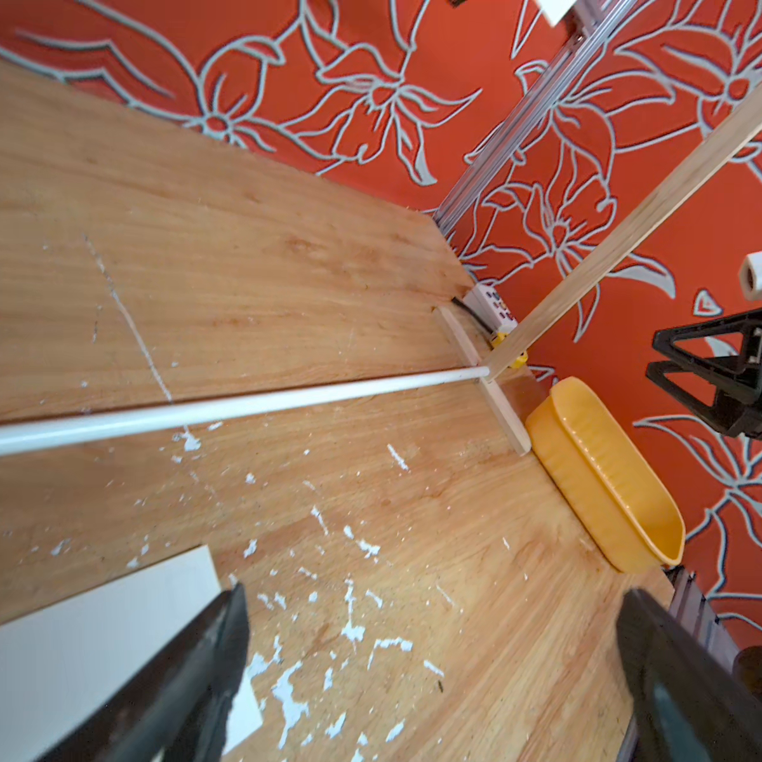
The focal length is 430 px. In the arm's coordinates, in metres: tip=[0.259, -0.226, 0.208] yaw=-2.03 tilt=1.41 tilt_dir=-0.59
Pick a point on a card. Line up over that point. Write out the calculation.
Card: pixel (18, 659)
Spot straight below the gripper: below the image
Gap right in the image ≈ -0.075 m
Gap up in the image ≈ 0.026 m
Image right, in the arm's axes = (cos(yaw), sin(yaw)) = (cos(-2.03), sin(-2.03)) = (-0.443, -0.896)
Image up, in the arm's axes = (-sin(yaw), cos(yaw)) = (0.896, -0.443)
Move = gap right * image right + gap up * image up = -0.075 * (-0.443, -0.896) + 0.026 * (0.896, -0.443) = (0.057, 0.056) m
Goal = tip + move = (0.259, -0.226) + (0.057, 0.056) = (0.316, -0.170) m
Distance to move = sqrt(0.057^2 + 0.056^2) = 0.080 m
Lined up already (within 0.02 m)? 0.080 >= 0.02, so no
